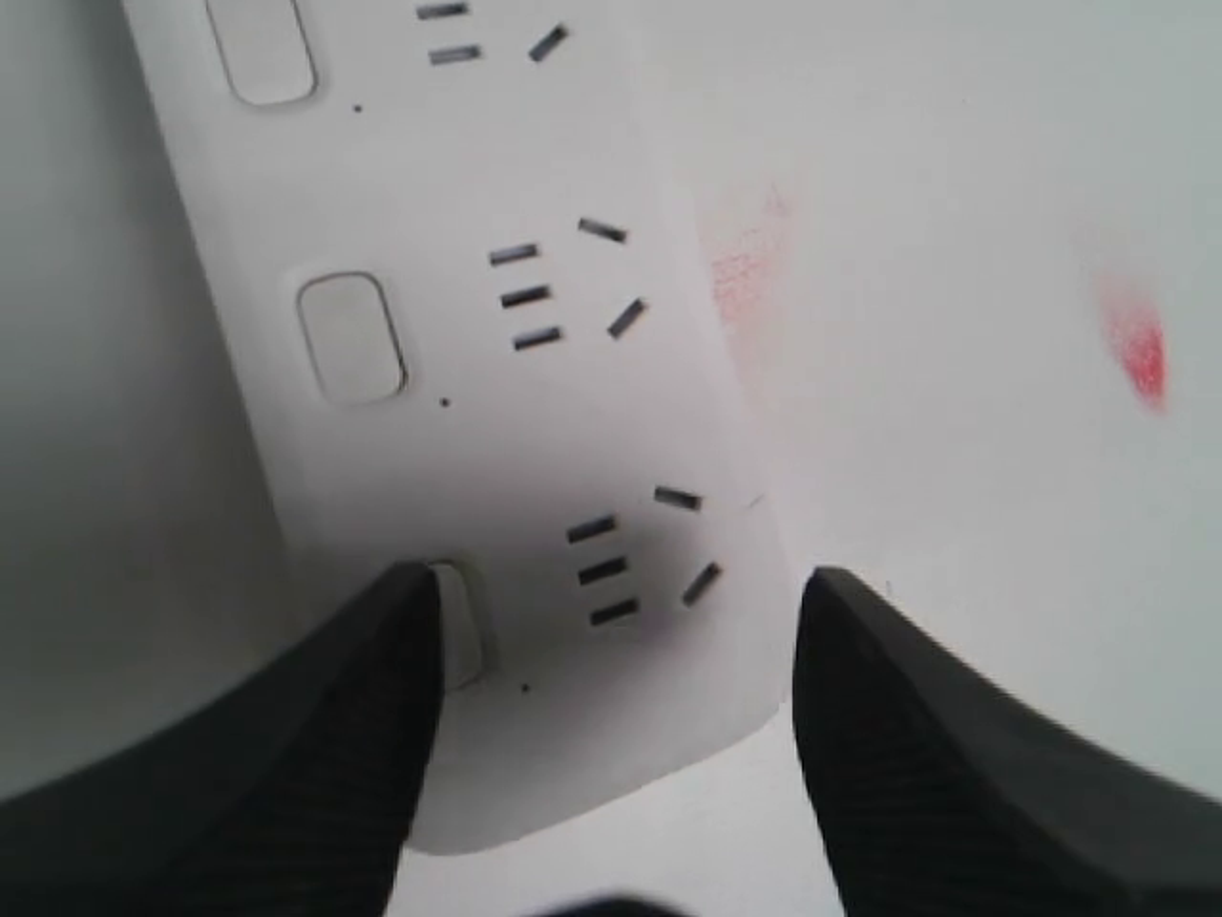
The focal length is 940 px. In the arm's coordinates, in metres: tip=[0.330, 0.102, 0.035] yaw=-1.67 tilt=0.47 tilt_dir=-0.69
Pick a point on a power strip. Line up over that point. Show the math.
Power strip: pixel (447, 239)
Where the gripper would land: (581, 652)
Gap right in the image ≈ -0.021 m
Gap up in the image ≈ 0.059 m
Image right, in the arm's axes = (cos(yaw), sin(yaw)) = (cos(-1.67), sin(-1.67)) = (-0.099, -0.995)
Image up, in the arm's axes = (-sin(yaw), cos(yaw)) = (0.995, -0.099)
Move = gap right * image right + gap up * image up = -0.021 * (-0.099, -0.995) + 0.059 * (0.995, -0.099) = (0.061, 0.015) m
New position = tip + move = (0.330, 0.102) + (0.061, 0.015) = (0.391, 0.117) m
Length of the move = sqrt(0.061^2 + 0.015^2) = 0.063 m
Lined up already (within 0.02 m)? 0.063 >= 0.02, so no
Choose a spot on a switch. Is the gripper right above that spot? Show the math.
Switch: pixel (260, 37)
Where the gripper would land: (581, 652)
Gap right in the image ≈ -0.046 m
Gap up in the image ≈ 0.084 m
Image right, in the arm's axes = (cos(yaw), sin(yaw)) = (cos(-1.67), sin(-1.67)) = (-0.099, -0.995)
Image up, in the arm's axes = (-sin(yaw), cos(yaw)) = (0.995, -0.099)
Move = gap right * image right + gap up * image up = -0.046 * (-0.099, -0.995) + 0.084 * (0.995, -0.099) = (0.088, 0.037) m
New position = tip + move = (0.330, 0.102) + (0.088, 0.037) = (0.418, 0.139) m
Length of the move = sqrt(0.088^2 + 0.037^2) = 0.095 m
Lined up (within 0.02 m)? 0.095 >= 0.02, so no
